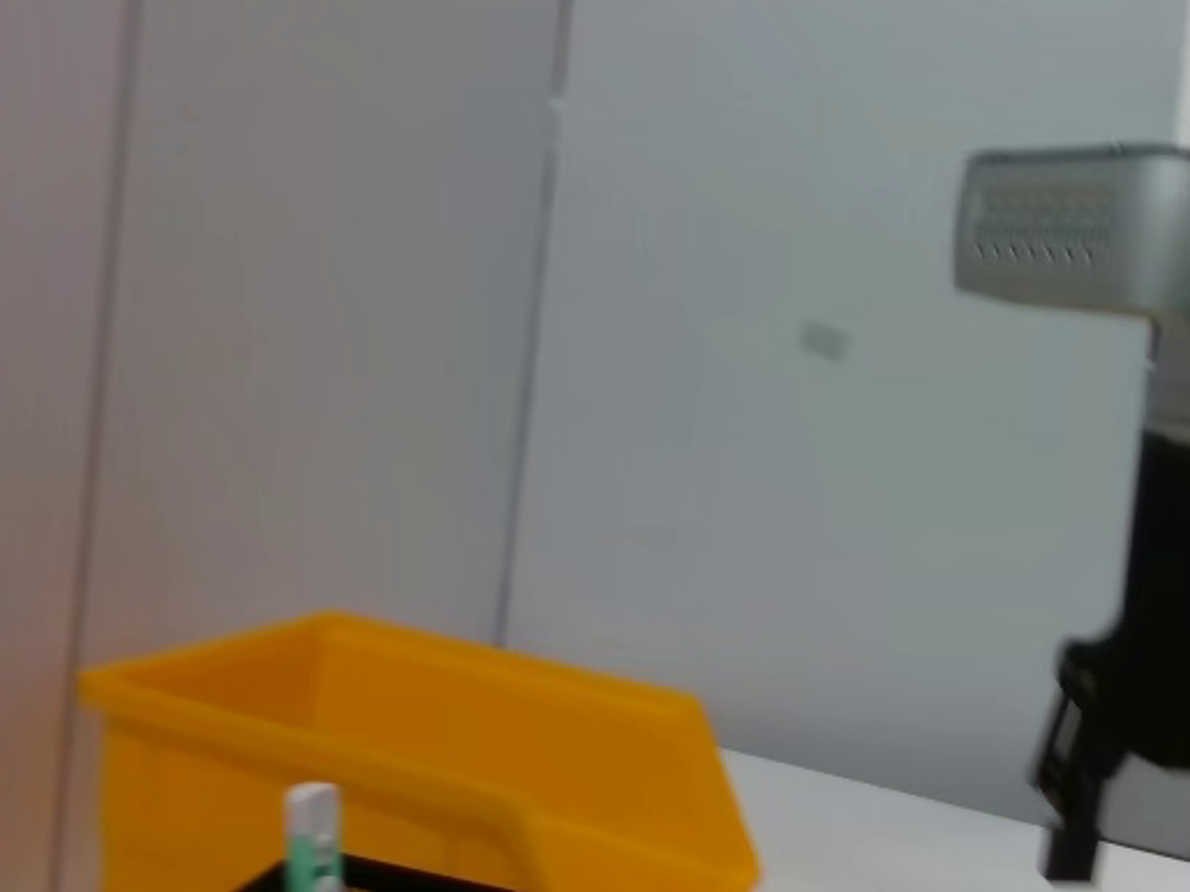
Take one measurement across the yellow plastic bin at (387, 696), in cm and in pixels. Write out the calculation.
Real size ≈ 22.0 cm
Opposite edges: (105, 754), (717, 754)
Apparent size = 717 - 105 = 612 px
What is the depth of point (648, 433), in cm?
91.9
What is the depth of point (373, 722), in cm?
60.0
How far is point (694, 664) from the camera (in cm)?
91.6
